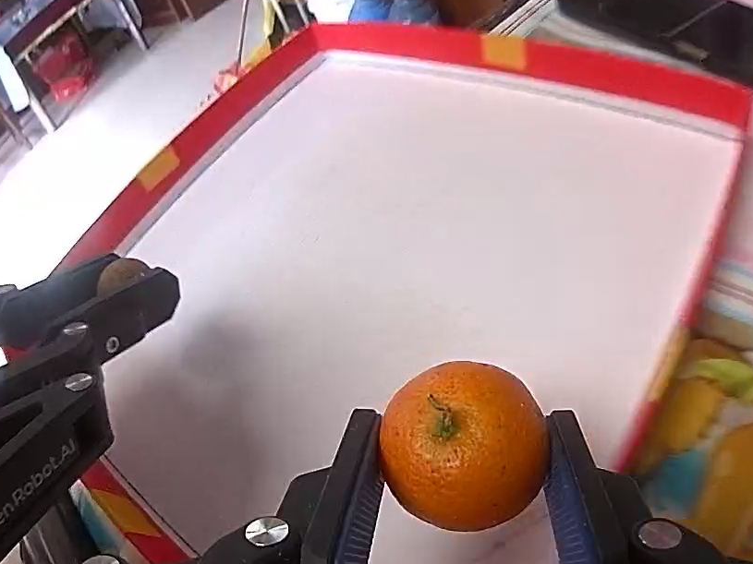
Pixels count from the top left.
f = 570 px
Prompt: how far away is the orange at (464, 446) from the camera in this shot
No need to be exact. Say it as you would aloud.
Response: ten centimetres

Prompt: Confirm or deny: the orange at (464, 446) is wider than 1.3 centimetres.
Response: yes

